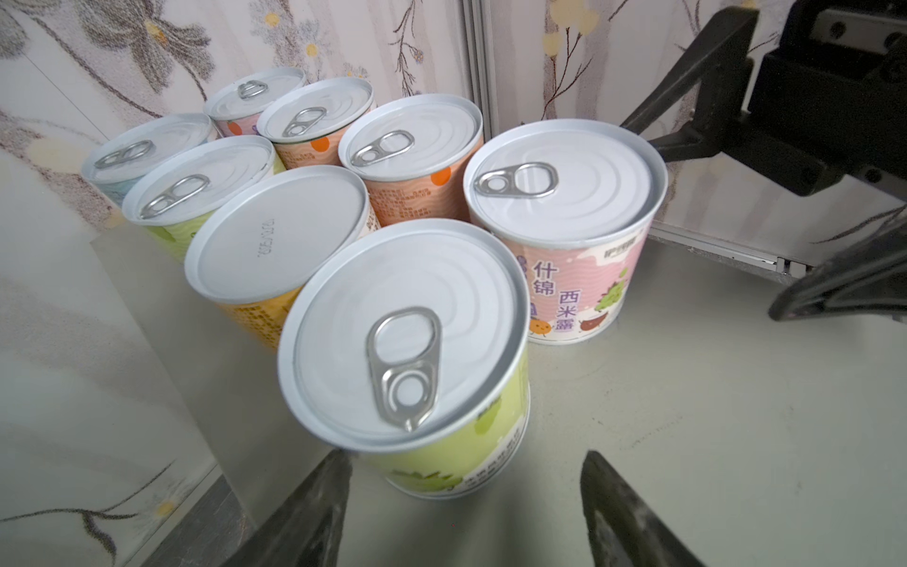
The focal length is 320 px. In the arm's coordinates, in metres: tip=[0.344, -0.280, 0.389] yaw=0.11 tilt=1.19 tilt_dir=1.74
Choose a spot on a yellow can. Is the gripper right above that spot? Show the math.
Yellow can: at (272, 235)
Going straight down, the gripper lands at: (461, 462)
Error right in the image ≈ -0.073 m
Error up in the image ≈ 0.075 m
Image right, in the arm's axes = (cos(yaw), sin(yaw)) = (cos(0.11), sin(0.11)) = (0.994, 0.110)
Image up, in the arm's axes = (-sin(yaw), cos(yaw)) = (-0.110, 0.994)
Move = error right * image right + error up * image up = -0.073 * (0.994, 0.110) + 0.075 * (-0.110, 0.994) = (-0.081, 0.067) m
New position = tip + move = (0.344, -0.280) + (-0.081, 0.067) = (0.263, -0.213) m
Distance to move = sqrt((-0.081)^2 + 0.067^2) = 0.105 m
Lined up (within 0.02 m)? 0.105 >= 0.02, so no
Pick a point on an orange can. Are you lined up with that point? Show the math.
Orange can: at (411, 146)
Going straight down, the gripper lands at: (461, 462)
Error right in the image ≈ -0.019 m
Error up in the image ≈ 0.126 m
Image right, in the arm's axes = (cos(yaw), sin(yaw)) = (cos(0.11), sin(0.11)) = (0.994, 0.110)
Image up, in the arm's axes = (-sin(yaw), cos(yaw)) = (-0.110, 0.994)
Move = error right * image right + error up * image up = -0.019 * (0.994, 0.110) + 0.126 * (-0.110, 0.994) = (-0.033, 0.123) m
New position = tip + move = (0.344, -0.280) + (-0.033, 0.123) = (0.311, -0.157) m
Distance to move = sqrt((-0.033)^2 + 0.123^2) = 0.127 m
Lined up (within 0.02 m)? 0.127 >= 0.02, so no
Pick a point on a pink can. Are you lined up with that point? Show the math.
Pink can: at (565, 185)
Going straight down, the gripper lands at: (461, 462)
Error right in the image ≈ 0.045 m
Error up in the image ≈ 0.082 m
Image right, in the arm's axes = (cos(yaw), sin(yaw)) = (cos(0.11), sin(0.11)) = (0.994, 0.110)
Image up, in the arm's axes = (-sin(yaw), cos(yaw)) = (-0.110, 0.994)
Move = error right * image right + error up * image up = 0.045 * (0.994, 0.110) + 0.082 * (-0.110, 0.994) = (0.036, 0.086) m
New position = tip + move = (0.344, -0.280) + (0.036, 0.086) = (0.380, -0.194) m
Distance to move = sqrt(0.036^2 + 0.086^2) = 0.093 m
Lined up (within 0.02 m)? 0.093 >= 0.02, so no
